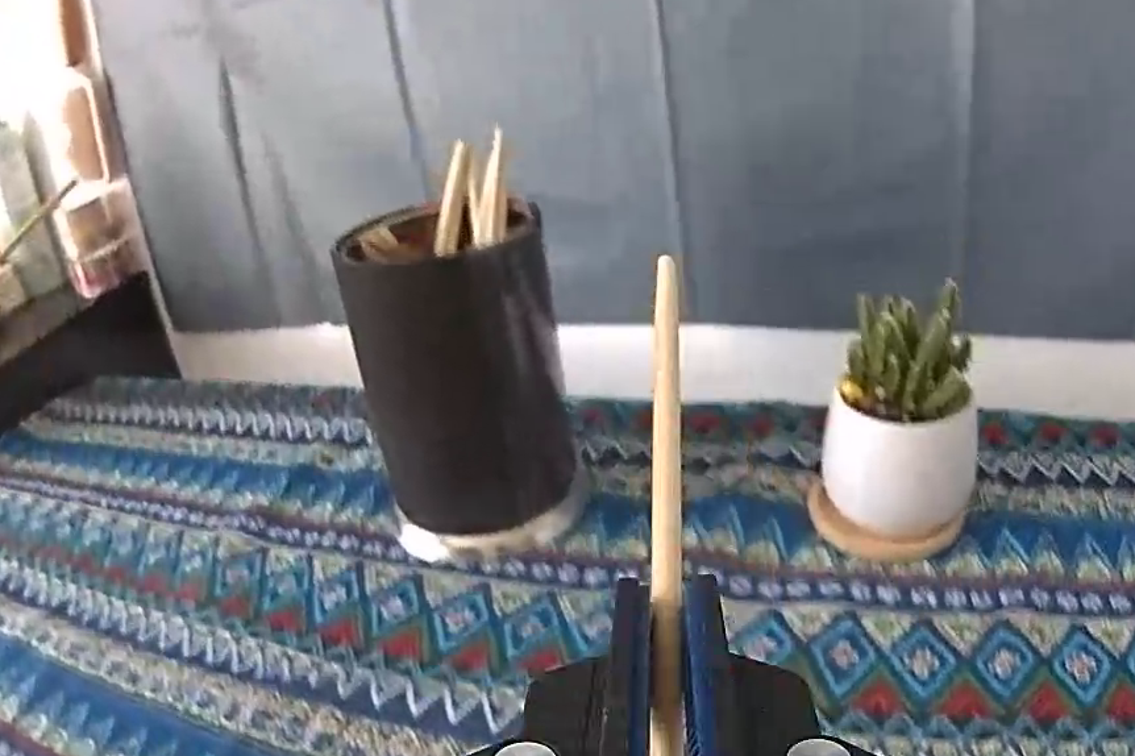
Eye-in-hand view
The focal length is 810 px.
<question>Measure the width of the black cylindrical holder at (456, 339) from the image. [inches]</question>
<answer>3.9</answer>
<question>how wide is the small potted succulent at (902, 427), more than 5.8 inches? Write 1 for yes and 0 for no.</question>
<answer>0</answer>
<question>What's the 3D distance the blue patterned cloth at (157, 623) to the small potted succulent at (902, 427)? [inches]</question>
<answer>15.8</answer>
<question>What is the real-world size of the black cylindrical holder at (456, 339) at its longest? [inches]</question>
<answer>7.5</answer>
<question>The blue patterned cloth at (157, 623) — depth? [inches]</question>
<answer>15.0</answer>
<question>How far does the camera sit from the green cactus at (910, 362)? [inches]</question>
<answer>14.4</answer>
